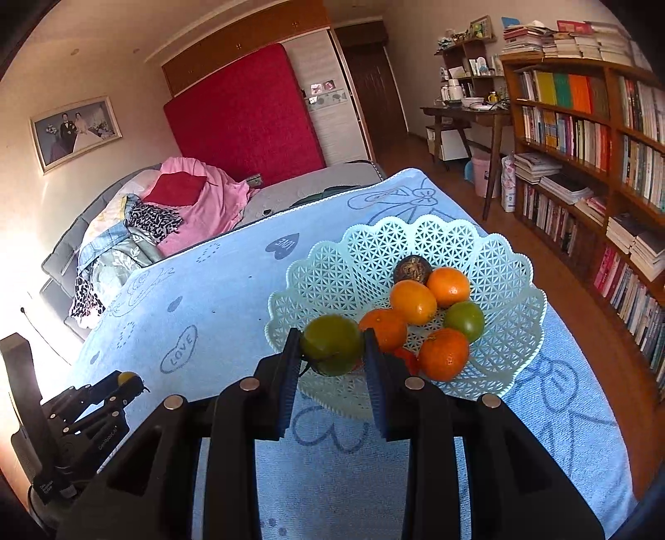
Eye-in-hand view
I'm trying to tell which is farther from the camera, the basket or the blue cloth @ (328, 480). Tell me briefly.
The more distant is the basket.
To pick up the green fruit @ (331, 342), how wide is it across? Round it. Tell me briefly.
About 3 centimeters, judging by the image.
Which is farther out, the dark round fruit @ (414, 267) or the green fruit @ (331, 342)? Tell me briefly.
The dark round fruit is farther.
